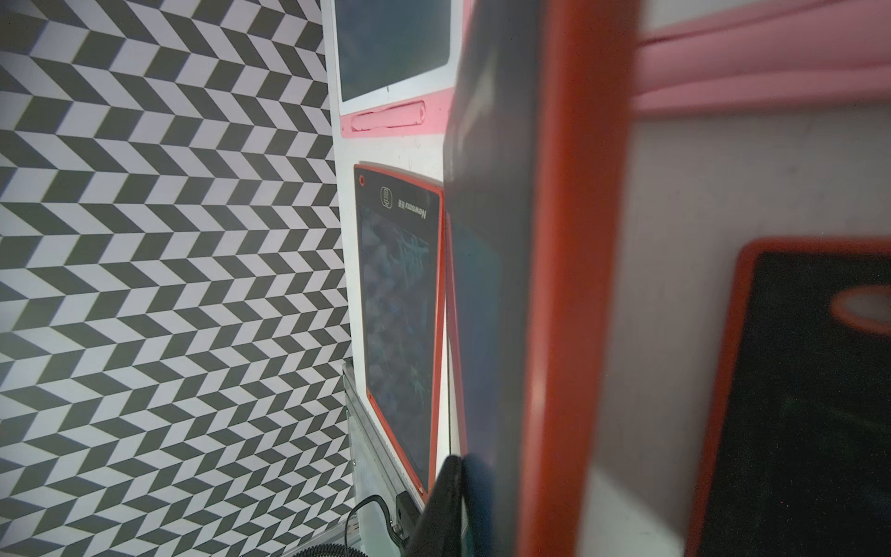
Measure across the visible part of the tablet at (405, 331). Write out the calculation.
Real size: about 21.3 cm
Opposite edges: (397, 172), (414, 484)
Size in the image = sqrt((414 - 397)^2 + (484 - 172)^2) = 312 px
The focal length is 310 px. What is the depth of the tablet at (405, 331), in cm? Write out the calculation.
Distance from the camera = focal length * real size / size in the image = 310 * 21.3 / 312 = 21.2 cm
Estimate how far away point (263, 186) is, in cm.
33.1
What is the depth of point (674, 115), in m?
0.074
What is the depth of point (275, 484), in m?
0.444
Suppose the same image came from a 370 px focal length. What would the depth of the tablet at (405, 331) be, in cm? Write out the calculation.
Distance from the camera = focal length * real size / size in the image = 370 * 21.3 / 312 = 25.3 cm
